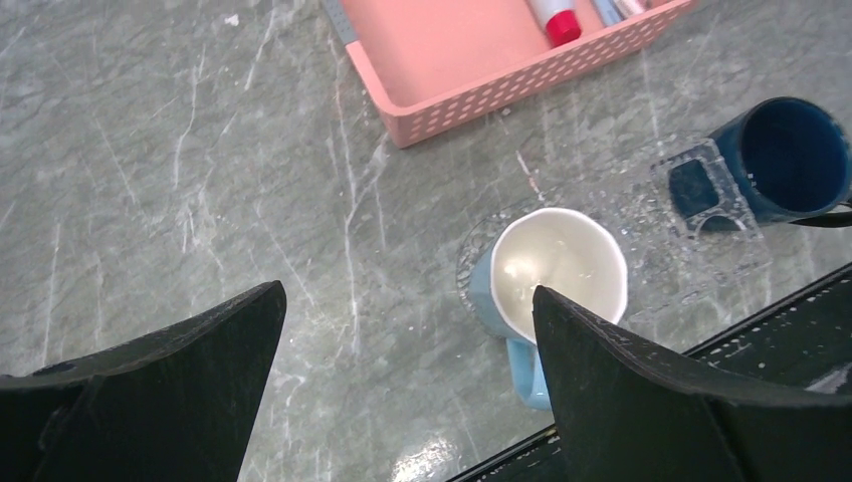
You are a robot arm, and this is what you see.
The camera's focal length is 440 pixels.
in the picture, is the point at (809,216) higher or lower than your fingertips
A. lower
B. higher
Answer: B
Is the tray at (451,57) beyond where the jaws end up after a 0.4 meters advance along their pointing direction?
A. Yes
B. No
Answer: B
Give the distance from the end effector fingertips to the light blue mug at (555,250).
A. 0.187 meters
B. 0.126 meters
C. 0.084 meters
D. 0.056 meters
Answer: A
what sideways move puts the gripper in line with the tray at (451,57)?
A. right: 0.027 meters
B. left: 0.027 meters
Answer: A
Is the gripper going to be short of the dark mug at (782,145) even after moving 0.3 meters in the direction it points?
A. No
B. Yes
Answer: A
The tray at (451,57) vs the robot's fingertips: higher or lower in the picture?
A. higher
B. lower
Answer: A
